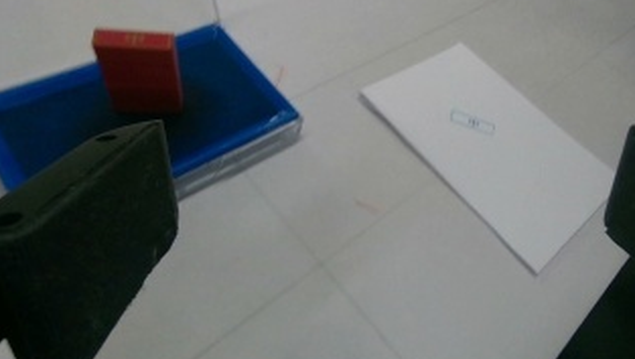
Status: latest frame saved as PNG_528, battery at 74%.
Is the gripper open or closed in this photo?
The gripper is open.
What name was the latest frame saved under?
The latest frame was saved as PNG_528.
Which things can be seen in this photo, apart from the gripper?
Red block, blue tray, flat white rectangular item, tiled surface
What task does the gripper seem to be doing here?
Picking up or placing an object
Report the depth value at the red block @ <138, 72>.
About 0.207 m.
